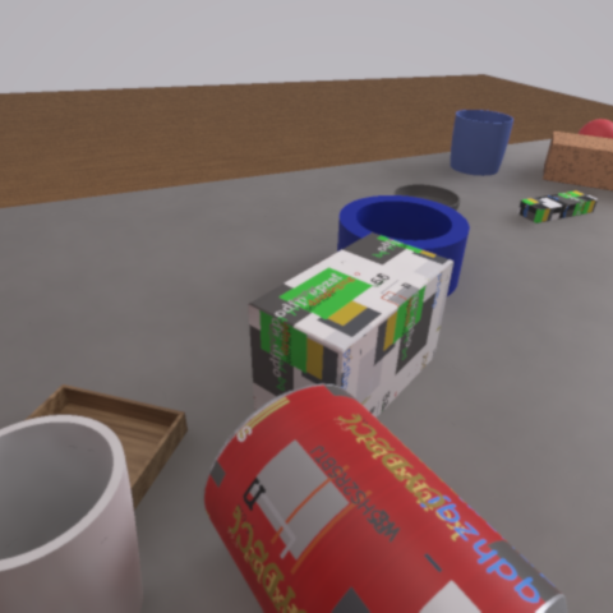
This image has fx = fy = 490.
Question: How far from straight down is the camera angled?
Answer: ~56 deg.

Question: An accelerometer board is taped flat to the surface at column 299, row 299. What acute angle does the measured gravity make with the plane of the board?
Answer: ~90 deg.

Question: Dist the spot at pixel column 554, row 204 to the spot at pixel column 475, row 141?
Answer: ~0.15 meters.

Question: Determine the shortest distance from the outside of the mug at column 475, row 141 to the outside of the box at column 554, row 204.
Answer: ~0.11 meters.

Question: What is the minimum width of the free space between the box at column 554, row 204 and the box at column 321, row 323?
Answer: ~0.27 meters.

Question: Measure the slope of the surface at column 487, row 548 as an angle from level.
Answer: ~25 deg.

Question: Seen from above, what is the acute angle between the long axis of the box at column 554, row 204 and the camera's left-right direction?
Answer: ~23 deg.

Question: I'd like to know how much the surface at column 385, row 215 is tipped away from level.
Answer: ~90 deg.

